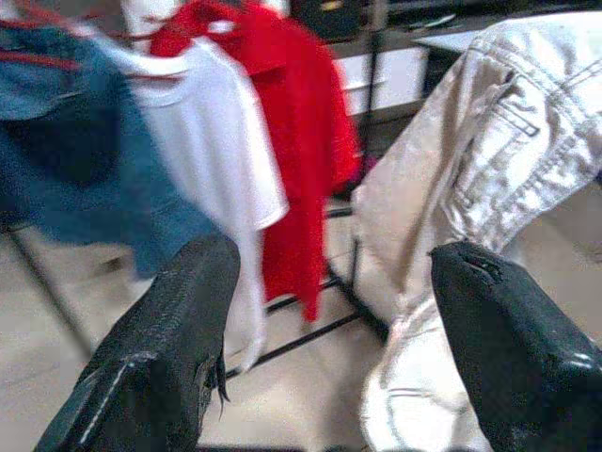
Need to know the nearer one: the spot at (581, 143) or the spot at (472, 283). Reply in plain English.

Between the spot at (581, 143) and the spot at (472, 283), the lens is nearest to the spot at (472, 283).

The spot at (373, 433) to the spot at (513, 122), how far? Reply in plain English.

The 3D distance between the spot at (373, 433) and the spot at (513, 122) comes to 29.4 cm.

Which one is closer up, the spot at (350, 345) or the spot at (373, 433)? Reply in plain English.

Between the spot at (350, 345) and the spot at (373, 433), the one that comes first in depth is the spot at (373, 433).

